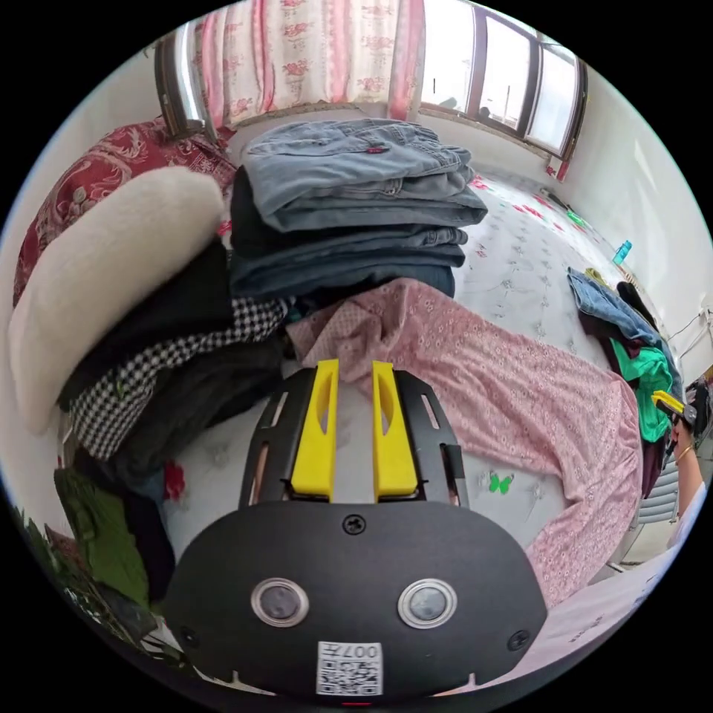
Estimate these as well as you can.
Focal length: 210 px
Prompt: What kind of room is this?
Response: A bedroom

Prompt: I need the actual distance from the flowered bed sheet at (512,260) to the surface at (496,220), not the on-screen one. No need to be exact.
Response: 25 cm

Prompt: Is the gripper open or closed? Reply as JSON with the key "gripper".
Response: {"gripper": "open"}

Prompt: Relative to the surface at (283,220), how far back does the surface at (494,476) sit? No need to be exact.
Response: 8 cm

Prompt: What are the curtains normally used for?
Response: They are used to cover a window, blocking light and giving privacy.

